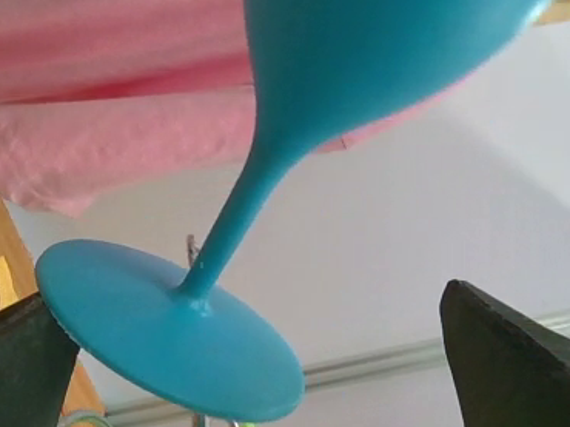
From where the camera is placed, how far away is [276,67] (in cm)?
11.0

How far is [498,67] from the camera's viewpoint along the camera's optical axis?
0.706 metres

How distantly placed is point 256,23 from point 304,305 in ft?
2.536

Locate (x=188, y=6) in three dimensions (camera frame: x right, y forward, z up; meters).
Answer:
(-0.058, 0.364, 0.125)

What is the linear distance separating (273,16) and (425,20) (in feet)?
0.088

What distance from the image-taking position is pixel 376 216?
0.796m

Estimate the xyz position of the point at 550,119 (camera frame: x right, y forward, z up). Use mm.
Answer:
(338, 758, 120)

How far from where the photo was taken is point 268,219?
2.526 ft

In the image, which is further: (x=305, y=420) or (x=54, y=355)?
(x=305, y=420)

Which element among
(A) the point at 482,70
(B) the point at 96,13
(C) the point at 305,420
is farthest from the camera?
(C) the point at 305,420

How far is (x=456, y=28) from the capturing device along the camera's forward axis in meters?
0.101

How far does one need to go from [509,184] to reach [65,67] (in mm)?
622

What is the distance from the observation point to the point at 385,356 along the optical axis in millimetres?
928

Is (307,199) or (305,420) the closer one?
(307,199)

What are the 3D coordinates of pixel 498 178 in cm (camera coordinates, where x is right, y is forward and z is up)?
(28.4, 79.5, 4.7)

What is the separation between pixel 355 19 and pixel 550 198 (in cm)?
81.1

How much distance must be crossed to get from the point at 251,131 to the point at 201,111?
0.030 metres

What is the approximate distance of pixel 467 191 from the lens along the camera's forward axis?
2.622 feet

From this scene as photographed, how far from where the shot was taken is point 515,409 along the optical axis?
0.335ft

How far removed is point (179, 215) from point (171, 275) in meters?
0.601

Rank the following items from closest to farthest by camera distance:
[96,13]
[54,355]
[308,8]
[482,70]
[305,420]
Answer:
[308,8], [54,355], [96,13], [482,70], [305,420]

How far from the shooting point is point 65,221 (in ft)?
2.344

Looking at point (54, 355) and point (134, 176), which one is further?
point (134, 176)
